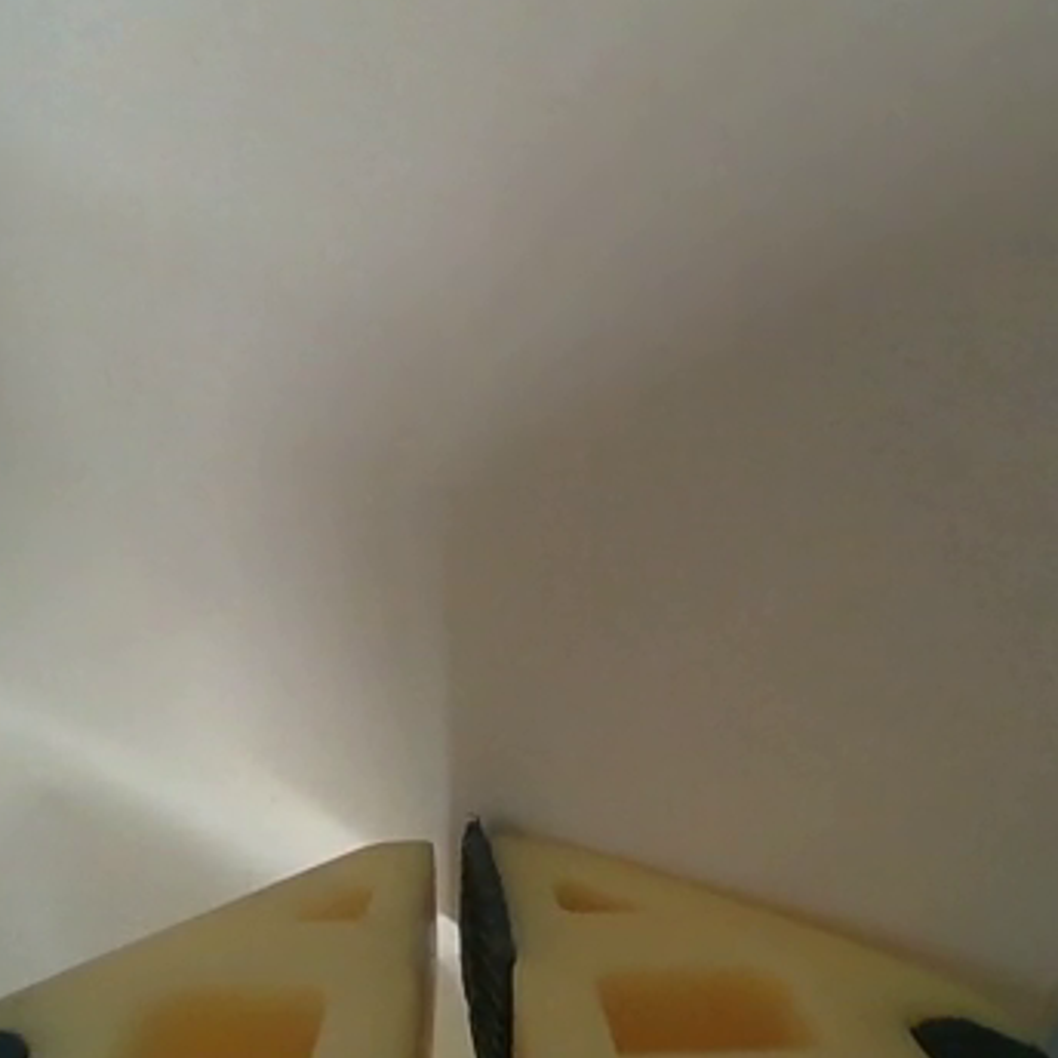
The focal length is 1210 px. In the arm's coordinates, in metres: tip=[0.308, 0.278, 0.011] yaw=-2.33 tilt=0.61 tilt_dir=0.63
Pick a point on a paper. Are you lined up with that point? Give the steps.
Paper: pixel (684, 321)
Going straight down, the gripper lands at: (470, 890)
Offset right in the image ≈ 0.015 m
Offset up in the image ≈ 0.048 m
Image right, in the arm's axes = (cos(yaw), sin(yaw)) = (cos(-2.33), sin(-2.33)) = (-0.688, -0.725)
Image up, in the arm's axes = (-sin(yaw), cos(yaw)) = (0.725, -0.688)
Move = offset right · image right + offset up · image up = 0.015 · (-0.688, -0.725) + 0.048 · (0.725, -0.688) = (0.024, -0.044) m
New position = tip + move = (0.308, 0.278) + (0.024, -0.044) = (0.332, 0.234) m
Distance to move = √(0.024² + (-0.044)²) = 0.050 m
Lined up (within 0.02 m)? 0.050 ≥ 0.02, so no
